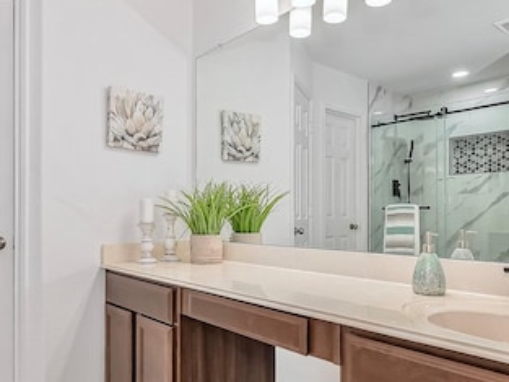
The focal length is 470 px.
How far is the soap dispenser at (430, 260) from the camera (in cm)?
144.9
